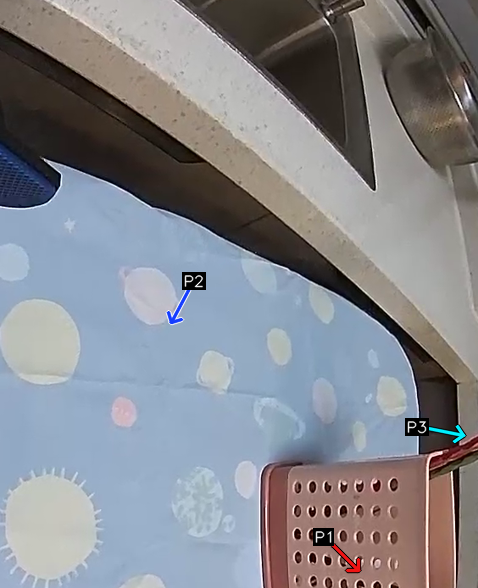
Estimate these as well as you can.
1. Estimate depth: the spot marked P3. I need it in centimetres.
The depth is 76.4 centimeters.
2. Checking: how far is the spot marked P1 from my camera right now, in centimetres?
It's 33.1 centimeters away.
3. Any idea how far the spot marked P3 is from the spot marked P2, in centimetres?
Estimated: 60.1 centimeters.
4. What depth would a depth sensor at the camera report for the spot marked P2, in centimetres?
It's about 37.3 centimeters away.
